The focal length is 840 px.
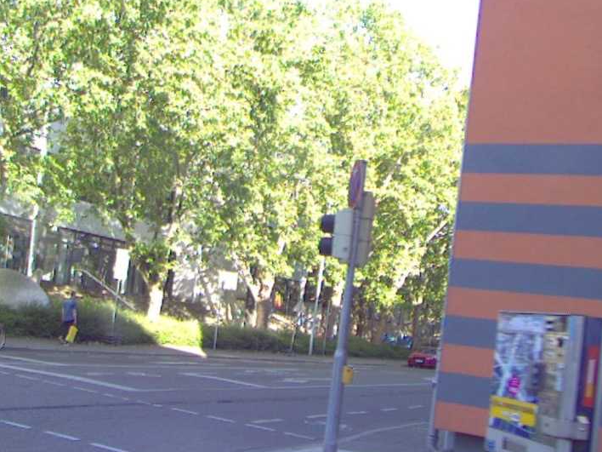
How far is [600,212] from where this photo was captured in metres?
8.28

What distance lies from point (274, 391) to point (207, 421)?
749 cm

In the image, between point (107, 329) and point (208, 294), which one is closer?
point (107, 329)

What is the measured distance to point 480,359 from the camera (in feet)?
27.9

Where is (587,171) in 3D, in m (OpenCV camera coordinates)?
(2.70, -0.47, 8.39)

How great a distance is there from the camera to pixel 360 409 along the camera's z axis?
18.6m

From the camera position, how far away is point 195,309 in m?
52.1

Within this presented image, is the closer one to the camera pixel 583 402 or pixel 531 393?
pixel 583 402

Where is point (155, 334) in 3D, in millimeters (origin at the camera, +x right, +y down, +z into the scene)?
(-6013, 4240, 33743)

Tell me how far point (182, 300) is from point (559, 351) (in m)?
49.6

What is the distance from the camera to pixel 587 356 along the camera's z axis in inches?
209

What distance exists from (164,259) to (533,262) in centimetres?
2720

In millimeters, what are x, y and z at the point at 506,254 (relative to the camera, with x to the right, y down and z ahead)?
(2006, 294, 8569)

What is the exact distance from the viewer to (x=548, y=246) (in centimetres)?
842

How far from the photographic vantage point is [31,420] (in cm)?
1008

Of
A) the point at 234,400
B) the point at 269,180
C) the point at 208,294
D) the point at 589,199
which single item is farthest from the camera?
the point at 208,294

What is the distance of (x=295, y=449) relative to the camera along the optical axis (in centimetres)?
1127

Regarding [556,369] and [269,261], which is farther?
[269,261]

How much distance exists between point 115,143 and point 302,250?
59.2 ft

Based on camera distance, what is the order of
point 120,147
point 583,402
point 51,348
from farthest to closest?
point 120,147 > point 51,348 > point 583,402

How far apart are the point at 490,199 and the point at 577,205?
0.82 m

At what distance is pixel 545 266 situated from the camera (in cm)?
840

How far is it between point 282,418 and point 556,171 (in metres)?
7.68
